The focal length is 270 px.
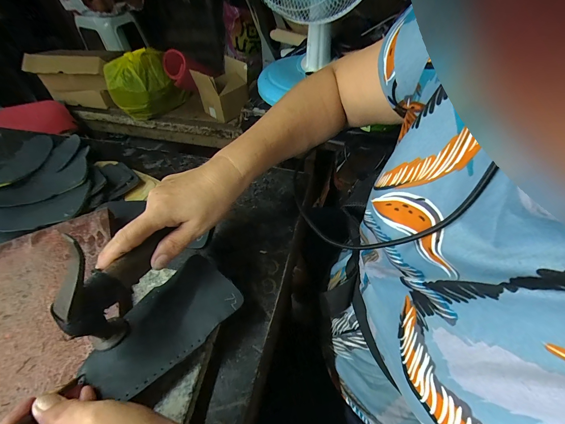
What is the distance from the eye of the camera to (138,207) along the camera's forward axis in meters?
0.41

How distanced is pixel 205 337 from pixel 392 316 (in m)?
0.18

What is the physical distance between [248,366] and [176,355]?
0.07m

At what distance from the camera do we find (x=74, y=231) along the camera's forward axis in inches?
13.54

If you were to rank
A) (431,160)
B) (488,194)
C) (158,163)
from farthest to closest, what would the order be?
1. (158,163)
2. (431,160)
3. (488,194)

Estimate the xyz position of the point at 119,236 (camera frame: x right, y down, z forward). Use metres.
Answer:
(-0.146, 0.022, 0.241)

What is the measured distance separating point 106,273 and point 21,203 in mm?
301

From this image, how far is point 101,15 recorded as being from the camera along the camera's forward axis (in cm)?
177.3

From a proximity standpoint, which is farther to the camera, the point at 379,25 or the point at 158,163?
the point at 379,25

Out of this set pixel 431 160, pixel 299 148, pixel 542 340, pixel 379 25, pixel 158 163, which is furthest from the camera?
pixel 379 25

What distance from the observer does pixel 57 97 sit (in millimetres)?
1179

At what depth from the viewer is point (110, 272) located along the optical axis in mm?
231

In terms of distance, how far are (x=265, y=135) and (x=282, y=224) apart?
0.425 ft

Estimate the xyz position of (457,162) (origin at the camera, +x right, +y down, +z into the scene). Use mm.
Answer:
(133, -37, 204)

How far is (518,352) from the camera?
5.71 inches

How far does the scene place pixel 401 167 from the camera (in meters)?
0.24

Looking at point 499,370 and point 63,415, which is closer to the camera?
point 499,370

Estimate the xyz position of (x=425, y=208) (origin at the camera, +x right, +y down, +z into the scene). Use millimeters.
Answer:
(122, -3, 230)

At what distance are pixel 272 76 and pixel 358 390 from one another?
2.433 ft

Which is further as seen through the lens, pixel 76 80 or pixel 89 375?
pixel 76 80

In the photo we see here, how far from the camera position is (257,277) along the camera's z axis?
331 mm

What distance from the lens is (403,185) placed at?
0.794 feet

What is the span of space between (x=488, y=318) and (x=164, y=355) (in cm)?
25.8
